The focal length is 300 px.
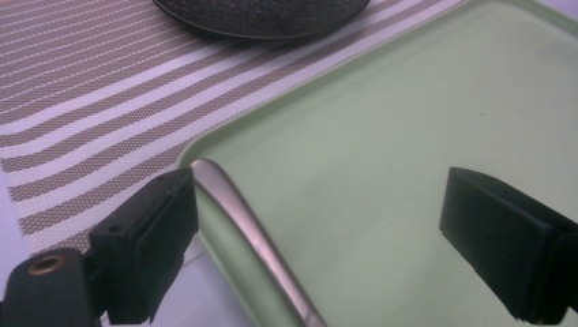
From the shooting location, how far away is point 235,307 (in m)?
0.147

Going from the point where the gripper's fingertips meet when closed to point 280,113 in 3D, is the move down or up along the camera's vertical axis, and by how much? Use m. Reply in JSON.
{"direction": "up", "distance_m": 0.042}

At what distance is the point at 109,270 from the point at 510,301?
0.091 m

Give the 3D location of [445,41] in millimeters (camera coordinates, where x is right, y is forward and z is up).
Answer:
(141, 265, 110)

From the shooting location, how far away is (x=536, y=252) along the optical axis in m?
0.064

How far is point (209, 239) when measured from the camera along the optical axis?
0.516 feet

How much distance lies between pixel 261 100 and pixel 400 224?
0.416 feet

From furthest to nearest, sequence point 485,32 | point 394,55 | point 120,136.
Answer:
point 485,32 → point 394,55 → point 120,136

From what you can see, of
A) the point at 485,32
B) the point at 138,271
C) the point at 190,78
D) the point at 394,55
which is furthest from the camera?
the point at 485,32

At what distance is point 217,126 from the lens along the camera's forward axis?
7.31 inches

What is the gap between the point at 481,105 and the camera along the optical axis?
22.6 cm

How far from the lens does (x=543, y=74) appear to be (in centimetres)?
25.3

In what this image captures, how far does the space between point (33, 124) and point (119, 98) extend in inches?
2.15

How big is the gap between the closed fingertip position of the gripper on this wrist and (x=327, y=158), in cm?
8.0

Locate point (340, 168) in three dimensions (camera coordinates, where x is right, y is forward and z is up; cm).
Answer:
(3.2, 18.8, -0.3)

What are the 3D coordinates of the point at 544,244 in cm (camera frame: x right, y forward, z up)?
(5.4, 6.2, -1.7)

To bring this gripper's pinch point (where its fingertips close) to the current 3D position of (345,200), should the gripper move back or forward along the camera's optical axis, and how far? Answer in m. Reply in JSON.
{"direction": "forward", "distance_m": 0.064}

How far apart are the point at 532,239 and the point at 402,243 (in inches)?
4.21

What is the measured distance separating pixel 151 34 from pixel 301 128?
6.30 inches

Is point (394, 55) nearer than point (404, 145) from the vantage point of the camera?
No

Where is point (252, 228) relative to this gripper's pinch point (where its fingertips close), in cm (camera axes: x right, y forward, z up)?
(-3.0, 5.1, -2.8)

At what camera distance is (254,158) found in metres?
0.187

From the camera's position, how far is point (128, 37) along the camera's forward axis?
0.811ft

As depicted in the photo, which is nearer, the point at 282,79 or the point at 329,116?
the point at 329,116

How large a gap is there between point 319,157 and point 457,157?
9.4cm

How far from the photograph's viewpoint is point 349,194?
18.0 centimetres

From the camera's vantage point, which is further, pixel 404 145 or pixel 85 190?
pixel 404 145
